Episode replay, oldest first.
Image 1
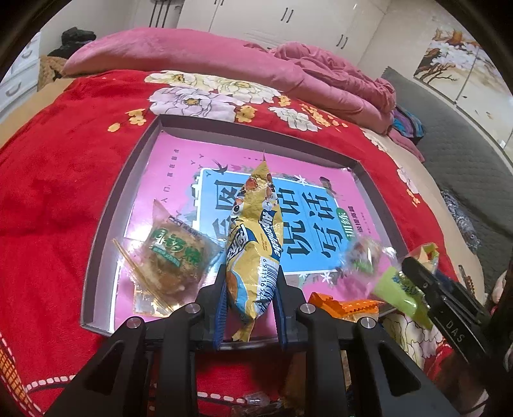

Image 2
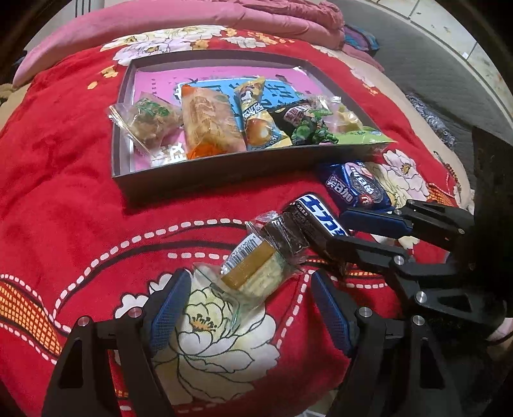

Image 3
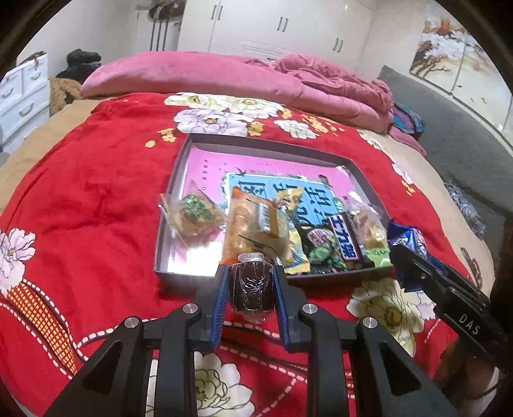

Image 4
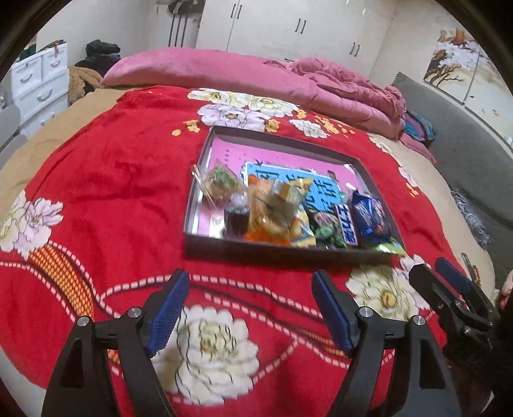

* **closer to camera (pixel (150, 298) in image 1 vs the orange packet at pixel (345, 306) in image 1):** orange packet at pixel (345, 306) in image 1
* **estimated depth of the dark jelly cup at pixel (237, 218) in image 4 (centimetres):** 20.0
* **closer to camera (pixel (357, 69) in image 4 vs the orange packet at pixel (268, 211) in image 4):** orange packet at pixel (268, 211) in image 4
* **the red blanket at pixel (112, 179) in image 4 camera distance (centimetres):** 22.3
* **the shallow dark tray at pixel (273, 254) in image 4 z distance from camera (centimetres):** 19.9
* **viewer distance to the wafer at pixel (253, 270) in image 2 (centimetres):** 10.6
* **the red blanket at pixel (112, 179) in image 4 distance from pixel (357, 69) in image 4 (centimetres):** 314.6
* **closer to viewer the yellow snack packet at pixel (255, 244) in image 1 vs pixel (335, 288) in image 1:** yellow snack packet at pixel (255, 244) in image 1
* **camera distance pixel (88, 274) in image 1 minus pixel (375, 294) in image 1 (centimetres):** -6.7
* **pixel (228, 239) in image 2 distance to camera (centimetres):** 13.3
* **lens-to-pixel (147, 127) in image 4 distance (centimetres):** 31.2
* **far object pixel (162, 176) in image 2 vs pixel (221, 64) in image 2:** pixel (221, 64) in image 2
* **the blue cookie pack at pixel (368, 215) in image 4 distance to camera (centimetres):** 21.8
